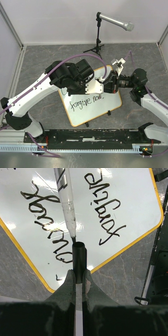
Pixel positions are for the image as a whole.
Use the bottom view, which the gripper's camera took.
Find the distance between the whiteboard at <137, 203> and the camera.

It's roughly 28.9cm from the lens.

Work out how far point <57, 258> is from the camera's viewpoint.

It's roughly 25.5cm from the lens.

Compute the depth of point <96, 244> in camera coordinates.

Point <96, 244> sits about 27.7cm away.

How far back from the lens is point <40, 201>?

Estimated at 22.5cm.

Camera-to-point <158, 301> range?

It's about 34.7cm away.

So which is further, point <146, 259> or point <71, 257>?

Point <146, 259> is further away.

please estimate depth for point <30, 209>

The camera is 22.3cm from point <30, 209>.

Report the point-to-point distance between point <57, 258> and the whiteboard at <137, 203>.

Roughly 18.3cm.

